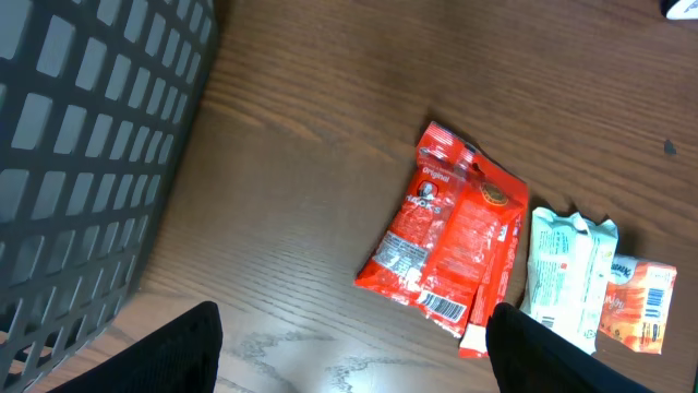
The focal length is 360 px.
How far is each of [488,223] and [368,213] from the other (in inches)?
4.31

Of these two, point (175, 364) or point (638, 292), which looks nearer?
point (175, 364)

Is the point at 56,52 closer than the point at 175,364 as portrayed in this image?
No

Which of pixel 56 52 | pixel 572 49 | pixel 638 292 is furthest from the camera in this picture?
pixel 572 49

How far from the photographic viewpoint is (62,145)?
18.0 cm

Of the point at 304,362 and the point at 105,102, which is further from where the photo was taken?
the point at 304,362

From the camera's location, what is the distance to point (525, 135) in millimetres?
341

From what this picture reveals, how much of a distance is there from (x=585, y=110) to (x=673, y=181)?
0.358 ft

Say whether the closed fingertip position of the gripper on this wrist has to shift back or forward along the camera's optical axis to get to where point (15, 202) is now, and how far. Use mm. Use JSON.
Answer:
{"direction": "forward", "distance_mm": 69}

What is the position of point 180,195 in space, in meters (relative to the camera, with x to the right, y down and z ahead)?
(-0.169, -0.001, 0.348)

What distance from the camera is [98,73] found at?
18.8 cm

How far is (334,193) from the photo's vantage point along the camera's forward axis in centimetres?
34.5

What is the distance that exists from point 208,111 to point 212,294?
0.180 meters

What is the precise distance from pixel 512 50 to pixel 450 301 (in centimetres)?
24.6

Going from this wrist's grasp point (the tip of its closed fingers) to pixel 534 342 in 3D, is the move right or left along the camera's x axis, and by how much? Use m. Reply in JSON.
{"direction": "right", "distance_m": 0.039}

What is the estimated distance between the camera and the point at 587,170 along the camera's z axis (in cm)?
34.0

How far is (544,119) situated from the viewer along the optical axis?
0.341 meters

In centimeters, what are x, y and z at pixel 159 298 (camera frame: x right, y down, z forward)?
(-19.1, 10.1, 34.9)

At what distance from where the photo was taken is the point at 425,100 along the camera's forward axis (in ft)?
1.126

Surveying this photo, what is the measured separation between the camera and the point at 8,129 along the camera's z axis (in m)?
0.149

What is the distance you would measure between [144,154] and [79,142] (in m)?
0.072

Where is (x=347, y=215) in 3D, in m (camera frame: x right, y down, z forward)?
(-0.004, 0.018, 0.345)

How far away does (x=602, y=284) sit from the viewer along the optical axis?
31.9 cm

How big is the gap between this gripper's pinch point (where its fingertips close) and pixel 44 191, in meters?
0.180

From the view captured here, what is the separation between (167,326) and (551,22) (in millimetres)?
404

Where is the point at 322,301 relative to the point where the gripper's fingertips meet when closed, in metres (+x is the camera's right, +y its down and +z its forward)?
(-0.028, 0.069, 0.251)

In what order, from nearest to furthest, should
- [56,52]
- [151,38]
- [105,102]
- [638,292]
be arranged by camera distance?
[56,52], [105,102], [151,38], [638,292]
